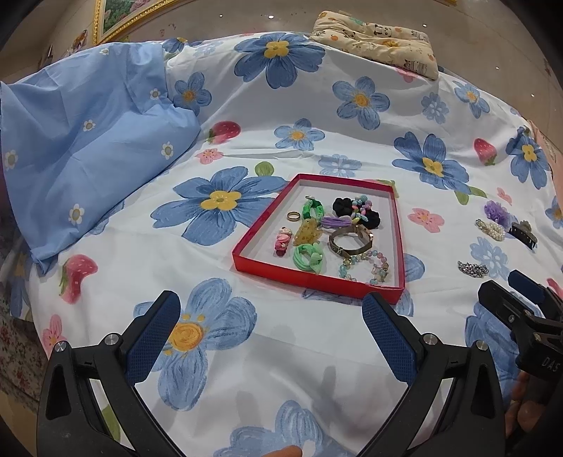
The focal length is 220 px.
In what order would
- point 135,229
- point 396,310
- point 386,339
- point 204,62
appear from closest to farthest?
point 386,339 < point 396,310 < point 135,229 < point 204,62

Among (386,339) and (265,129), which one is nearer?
(386,339)

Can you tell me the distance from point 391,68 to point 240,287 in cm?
73.2

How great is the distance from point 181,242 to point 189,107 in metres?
0.592

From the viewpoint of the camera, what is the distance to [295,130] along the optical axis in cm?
60.0

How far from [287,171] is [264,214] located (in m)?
0.222

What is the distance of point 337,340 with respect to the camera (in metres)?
0.155

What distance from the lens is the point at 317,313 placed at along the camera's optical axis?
18.1cm

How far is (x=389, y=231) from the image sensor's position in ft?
1.065

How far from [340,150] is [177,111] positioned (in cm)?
55.2

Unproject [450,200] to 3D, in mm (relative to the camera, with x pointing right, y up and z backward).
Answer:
(422, 73, -379)

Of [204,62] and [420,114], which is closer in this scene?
[420,114]

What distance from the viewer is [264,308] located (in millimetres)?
177

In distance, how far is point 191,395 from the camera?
118 mm

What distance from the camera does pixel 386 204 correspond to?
39.7 cm

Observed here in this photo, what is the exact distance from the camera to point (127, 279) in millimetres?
244

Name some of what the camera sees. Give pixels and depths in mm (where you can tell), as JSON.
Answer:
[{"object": "black scrunchie", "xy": [347, 206], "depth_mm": 367}, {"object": "small panda-print cushion", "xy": [380, 38]}, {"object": "shallow red tray", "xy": [258, 225], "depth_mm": 337}, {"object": "gold bangle", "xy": [349, 241]}, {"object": "light blue pillow", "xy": [88, 140]}, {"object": "silver chain", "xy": [473, 269]}]

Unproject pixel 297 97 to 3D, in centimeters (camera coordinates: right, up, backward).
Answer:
(7.7, 40.0, -55.7)
